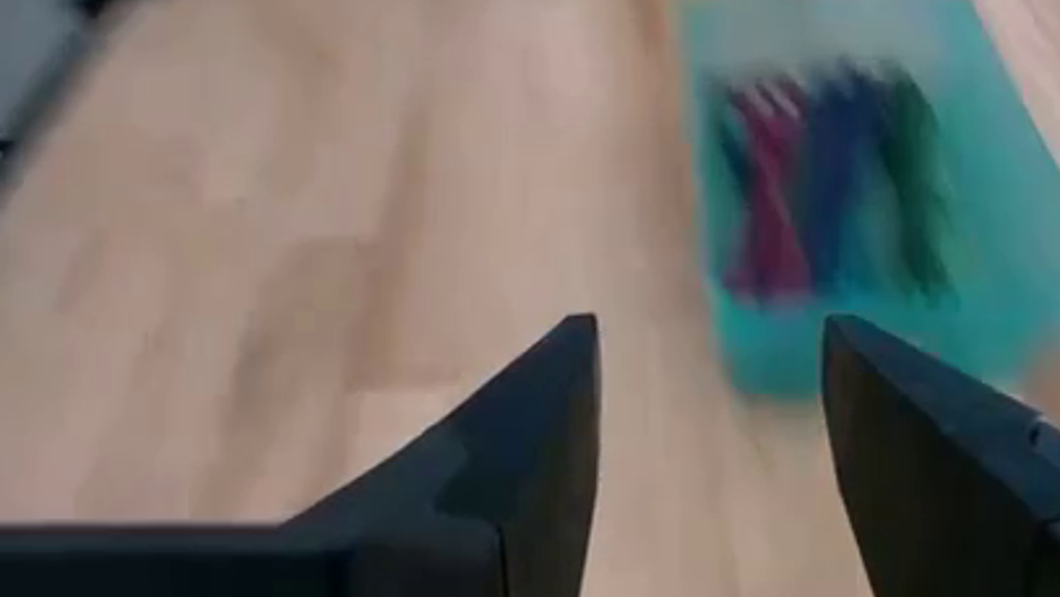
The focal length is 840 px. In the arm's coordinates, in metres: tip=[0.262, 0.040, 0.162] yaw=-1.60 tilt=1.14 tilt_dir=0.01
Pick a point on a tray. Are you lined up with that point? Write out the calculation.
Tray: pixel (1040, 288)
Going straight down, the gripper lands: below the image
Gap right in the image ≈ 0.108 m
Gap up in the image ≈ 0.109 m
Image right, in the arm's axes = (cos(yaw), sin(yaw)) = (cos(-1.60), sin(-1.60)) = (-0.029, -1.000)
Image up, in the arm's axes = (-sin(yaw), cos(yaw)) = (1.000, -0.029)
Move = gap right × image right + gap up × image up = 0.108 × (-0.029, -1.000) + 0.109 × (1.000, -0.029) = (0.106, -0.111) m
New position = tip + move = (0.262, 0.040) + (0.106, -0.111) = (0.368, -0.071) m
Length of the move = √(0.106² + (-0.111)²) = 0.153 m
Lined up (within 0.02 m)? 0.153 ≥ 0.02, so no
